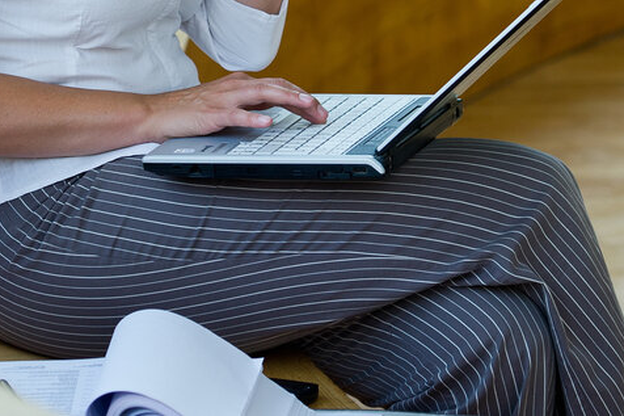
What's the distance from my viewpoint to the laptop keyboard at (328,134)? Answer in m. ~1.58 m.
